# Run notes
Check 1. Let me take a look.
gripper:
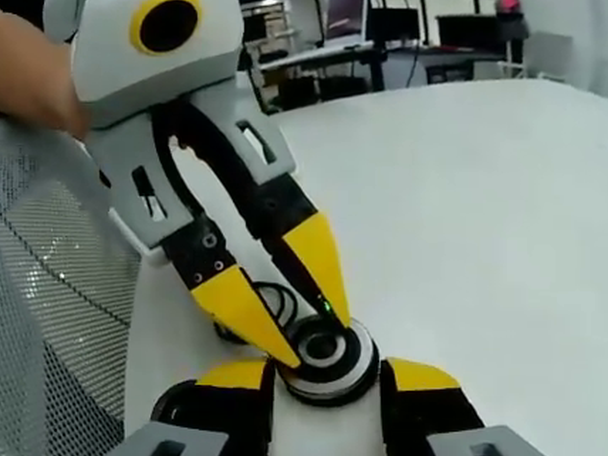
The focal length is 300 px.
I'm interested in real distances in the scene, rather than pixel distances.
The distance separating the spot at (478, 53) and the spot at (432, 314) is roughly 219.2 cm.
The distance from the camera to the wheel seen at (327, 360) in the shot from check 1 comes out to 11.2 cm.
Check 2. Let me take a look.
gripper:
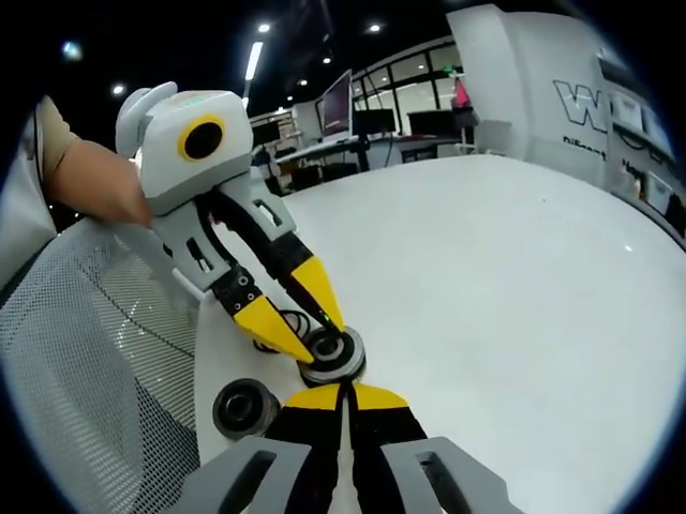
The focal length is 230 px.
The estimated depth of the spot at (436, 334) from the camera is 14.5 cm.
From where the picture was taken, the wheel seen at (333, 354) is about 12.3 cm away.
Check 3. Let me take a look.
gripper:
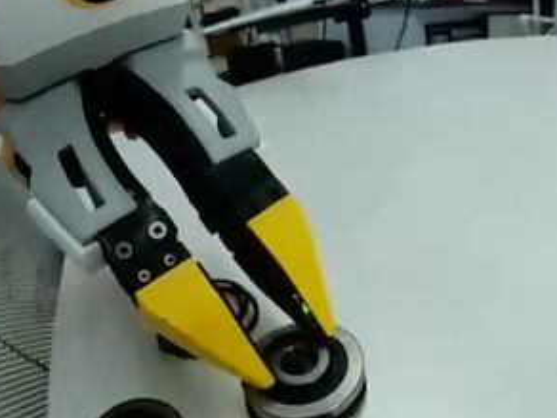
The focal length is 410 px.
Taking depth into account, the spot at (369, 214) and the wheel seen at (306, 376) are 13.0 cm apart.
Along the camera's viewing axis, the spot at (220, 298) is 11.4 cm out.
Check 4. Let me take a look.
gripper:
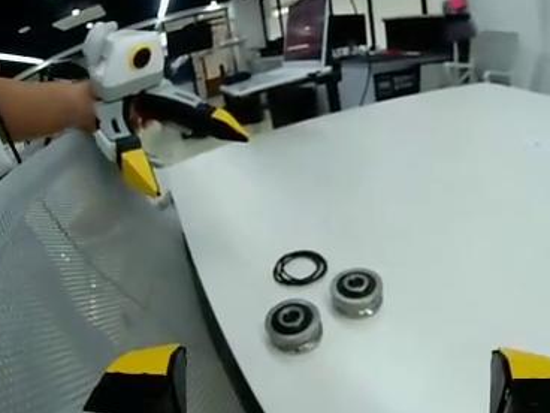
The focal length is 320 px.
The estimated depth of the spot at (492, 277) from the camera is 22.5 cm.
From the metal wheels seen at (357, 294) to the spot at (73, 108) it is 35.2 cm.
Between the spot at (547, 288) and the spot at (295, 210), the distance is 29.7 cm.
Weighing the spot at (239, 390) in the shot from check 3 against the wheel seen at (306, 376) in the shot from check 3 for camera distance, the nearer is the wheel seen at (306, 376) in the shot from check 3.
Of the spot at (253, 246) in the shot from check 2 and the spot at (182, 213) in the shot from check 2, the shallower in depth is the spot at (182, 213) in the shot from check 2.
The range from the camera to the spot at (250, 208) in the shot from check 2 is 13.3 cm.
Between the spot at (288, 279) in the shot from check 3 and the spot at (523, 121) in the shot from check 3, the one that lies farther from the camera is the spot at (523, 121) in the shot from check 3.
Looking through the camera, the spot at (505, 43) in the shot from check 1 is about 149.2 cm away.
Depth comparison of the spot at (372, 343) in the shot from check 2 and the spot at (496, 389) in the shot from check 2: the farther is the spot at (372, 343) in the shot from check 2.
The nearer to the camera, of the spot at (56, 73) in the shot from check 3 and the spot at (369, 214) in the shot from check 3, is the spot at (56, 73) in the shot from check 3.
